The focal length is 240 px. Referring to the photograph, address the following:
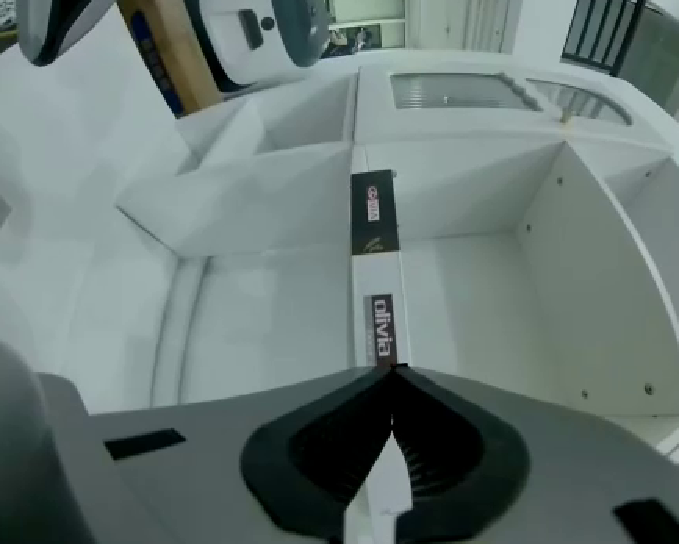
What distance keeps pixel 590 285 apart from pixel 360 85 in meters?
0.488

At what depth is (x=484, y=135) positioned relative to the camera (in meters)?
0.240

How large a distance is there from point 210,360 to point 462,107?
65.0 centimetres

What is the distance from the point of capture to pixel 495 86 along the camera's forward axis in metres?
0.291

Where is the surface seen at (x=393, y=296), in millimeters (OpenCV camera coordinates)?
(31, 14, 135)

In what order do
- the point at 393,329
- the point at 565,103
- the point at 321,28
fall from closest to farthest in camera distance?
1. the point at 393,329
2. the point at 565,103
3. the point at 321,28

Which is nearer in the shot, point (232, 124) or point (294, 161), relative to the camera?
point (294, 161)

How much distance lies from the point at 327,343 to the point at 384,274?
12.67 inches

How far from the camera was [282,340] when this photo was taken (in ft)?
1.487

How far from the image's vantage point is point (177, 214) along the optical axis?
43.9 centimetres

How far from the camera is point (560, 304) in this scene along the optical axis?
0.281m

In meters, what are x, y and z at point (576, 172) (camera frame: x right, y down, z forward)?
(0.324, -0.133, 0.205)

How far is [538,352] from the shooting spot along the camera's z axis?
1.020 feet

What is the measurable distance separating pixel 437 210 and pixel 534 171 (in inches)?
7.11

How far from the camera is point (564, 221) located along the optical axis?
0.829ft

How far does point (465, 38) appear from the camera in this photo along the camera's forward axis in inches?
69.21

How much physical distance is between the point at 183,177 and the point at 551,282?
65.1 centimetres

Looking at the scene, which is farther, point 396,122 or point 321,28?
point 321,28

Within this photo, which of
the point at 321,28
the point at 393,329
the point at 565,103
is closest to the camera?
the point at 393,329

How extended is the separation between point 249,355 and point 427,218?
0.428 m

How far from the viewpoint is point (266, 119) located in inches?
19.65

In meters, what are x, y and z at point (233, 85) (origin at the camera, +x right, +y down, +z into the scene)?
(-0.536, -0.832, 0.895)

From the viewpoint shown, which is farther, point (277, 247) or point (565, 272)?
point (277, 247)
